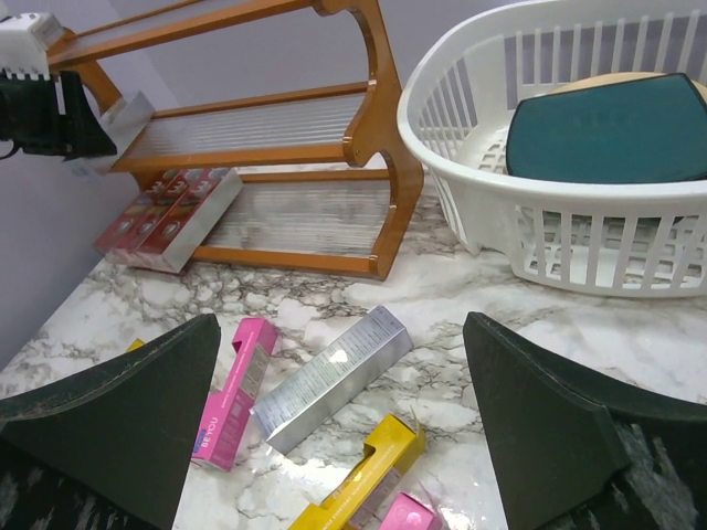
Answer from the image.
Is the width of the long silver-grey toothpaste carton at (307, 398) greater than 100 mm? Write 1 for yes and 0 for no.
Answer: 0
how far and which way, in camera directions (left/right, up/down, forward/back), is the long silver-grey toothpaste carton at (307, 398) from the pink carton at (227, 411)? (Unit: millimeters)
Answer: right: 83, up: 20, back: 22
